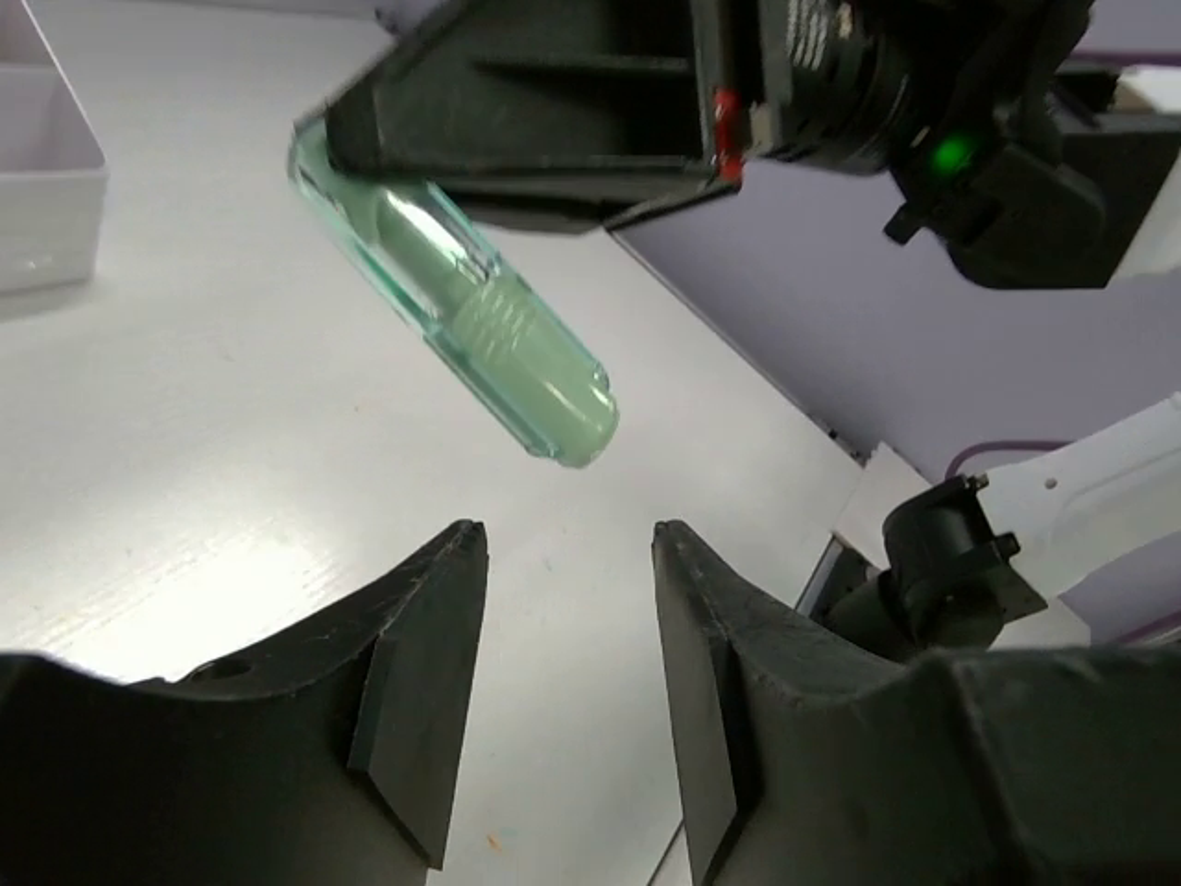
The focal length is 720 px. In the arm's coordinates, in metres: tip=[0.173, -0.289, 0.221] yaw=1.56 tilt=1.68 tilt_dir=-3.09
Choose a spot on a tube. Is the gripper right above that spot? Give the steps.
Tube: pixel (464, 305)
Spot straight below the gripper: (320, 843)
Gap right in the image ≈ -0.035 m (measured parallel to the ground, though from here the point appears right of the landing spot)
Gap up in the image ≈ 0.029 m
Image right, in the arm's axes = (cos(yaw), sin(yaw)) = (cos(1.56), sin(1.56)) = (0.011, 1.000)
Image up, in the arm's axes = (-sin(yaw), cos(yaw)) = (-1.000, 0.011)
Move = gap right * image right + gap up * image up = -0.035 * (0.011, 1.000) + 0.029 * (-1.000, 0.011) = (-0.029, -0.035) m
New position = tip + move = (0.173, -0.289) + (-0.029, -0.035) = (0.144, -0.324) m
Distance to move = sqrt((-0.029)^2 + (-0.035)^2) = 0.045 m
Lined up (within 0.02 m)? 0.045 >= 0.02, so no
